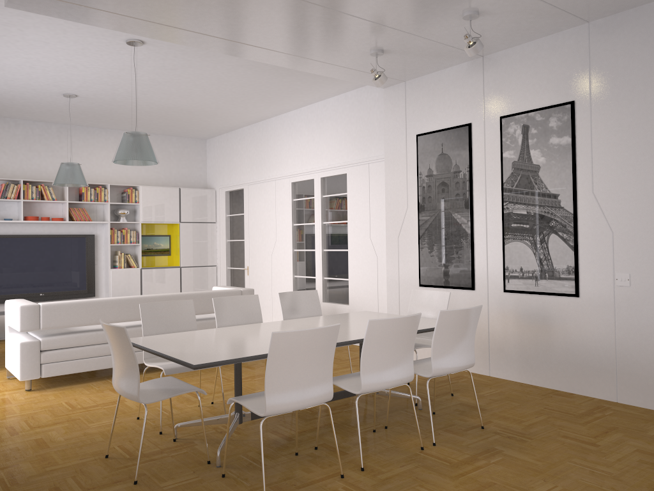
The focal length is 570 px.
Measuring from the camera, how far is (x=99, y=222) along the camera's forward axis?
9624 mm

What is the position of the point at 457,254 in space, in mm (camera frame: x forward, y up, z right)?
(6162, -230, 1421)

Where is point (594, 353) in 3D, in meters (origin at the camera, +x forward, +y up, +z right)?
(5.00, -1.06, 2.36)

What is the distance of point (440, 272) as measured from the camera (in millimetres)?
6352

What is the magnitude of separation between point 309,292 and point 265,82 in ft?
10.1

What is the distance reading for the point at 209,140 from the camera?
1121 cm

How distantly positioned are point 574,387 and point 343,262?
3.65 m

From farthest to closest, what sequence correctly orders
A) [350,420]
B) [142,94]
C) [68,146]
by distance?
[68,146]
[142,94]
[350,420]

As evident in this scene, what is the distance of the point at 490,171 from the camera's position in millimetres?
5844

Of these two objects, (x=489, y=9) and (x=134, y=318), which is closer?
(x=489, y=9)

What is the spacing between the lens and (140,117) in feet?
30.4

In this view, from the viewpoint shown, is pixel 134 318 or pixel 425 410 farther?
pixel 134 318

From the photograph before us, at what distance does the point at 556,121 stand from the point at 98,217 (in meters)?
7.72

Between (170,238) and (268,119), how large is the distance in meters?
3.06

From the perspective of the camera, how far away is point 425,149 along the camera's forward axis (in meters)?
6.52

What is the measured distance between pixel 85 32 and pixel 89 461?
401 cm

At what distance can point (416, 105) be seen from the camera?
665 cm

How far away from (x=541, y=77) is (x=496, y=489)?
12.5ft

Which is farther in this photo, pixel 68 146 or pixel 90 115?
pixel 68 146

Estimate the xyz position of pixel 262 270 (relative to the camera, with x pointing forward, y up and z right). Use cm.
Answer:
(965, -62, -109)

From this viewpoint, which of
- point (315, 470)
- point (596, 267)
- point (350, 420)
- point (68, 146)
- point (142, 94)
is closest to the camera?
point (315, 470)

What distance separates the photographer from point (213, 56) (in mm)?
6314

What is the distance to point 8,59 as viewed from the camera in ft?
20.6
